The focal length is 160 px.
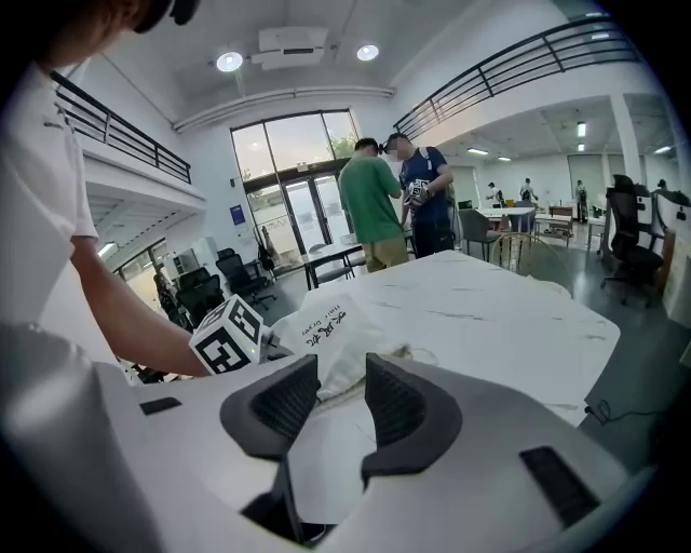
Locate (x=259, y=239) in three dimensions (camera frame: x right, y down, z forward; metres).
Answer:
(-2.185, -0.887, 3.985)

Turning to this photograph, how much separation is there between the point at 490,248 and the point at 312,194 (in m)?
4.227

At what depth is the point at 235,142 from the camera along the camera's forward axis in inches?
129.01

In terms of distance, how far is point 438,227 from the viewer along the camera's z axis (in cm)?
119.4

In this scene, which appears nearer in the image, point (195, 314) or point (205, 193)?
point (195, 314)

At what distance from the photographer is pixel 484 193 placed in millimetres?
4242

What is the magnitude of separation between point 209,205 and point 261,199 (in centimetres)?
136.3

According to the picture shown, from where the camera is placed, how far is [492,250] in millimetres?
1725

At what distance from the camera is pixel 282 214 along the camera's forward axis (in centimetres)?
412.6

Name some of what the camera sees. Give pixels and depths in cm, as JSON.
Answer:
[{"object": "bag", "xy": [324, 334], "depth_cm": 33.4}]

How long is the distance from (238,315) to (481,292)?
53.4cm

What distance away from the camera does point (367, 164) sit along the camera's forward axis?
103.1cm

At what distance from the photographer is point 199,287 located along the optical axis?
4.521ft

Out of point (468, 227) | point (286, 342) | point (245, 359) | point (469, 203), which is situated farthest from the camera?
point (469, 203)

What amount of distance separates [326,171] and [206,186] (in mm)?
3267

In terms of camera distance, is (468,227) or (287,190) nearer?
(468,227)

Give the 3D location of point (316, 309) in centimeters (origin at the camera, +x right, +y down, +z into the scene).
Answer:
(-6.5, 9.4, 40.7)

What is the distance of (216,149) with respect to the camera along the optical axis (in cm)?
299.0
